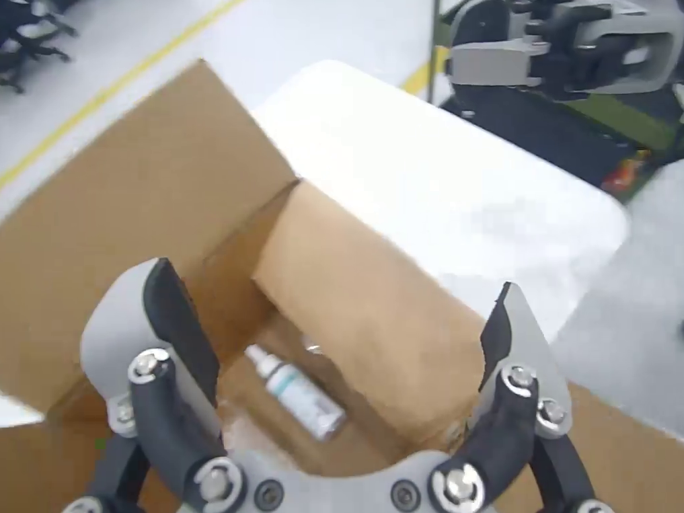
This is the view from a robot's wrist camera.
For the spray bottle, the width is 41 mm.
